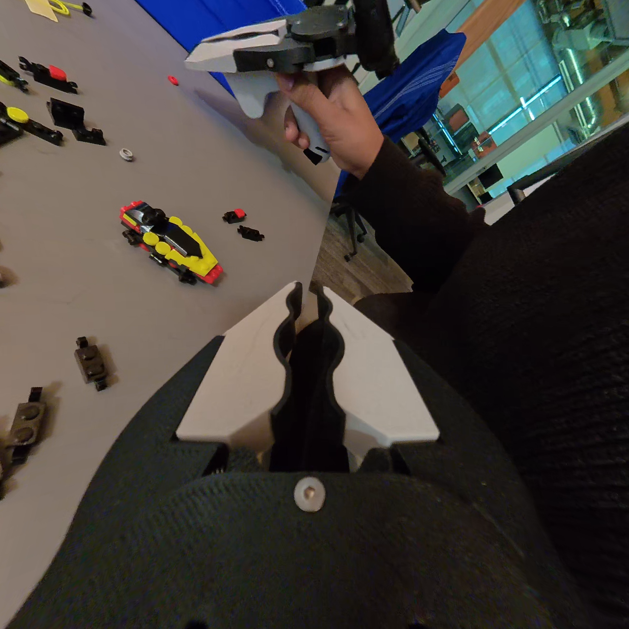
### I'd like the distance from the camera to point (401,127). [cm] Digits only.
129.0

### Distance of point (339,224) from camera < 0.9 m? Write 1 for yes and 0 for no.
0

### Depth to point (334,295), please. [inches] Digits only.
4.8

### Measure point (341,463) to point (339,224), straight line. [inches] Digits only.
81.3

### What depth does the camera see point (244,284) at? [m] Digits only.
0.218

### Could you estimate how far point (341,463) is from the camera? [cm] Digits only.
16.9

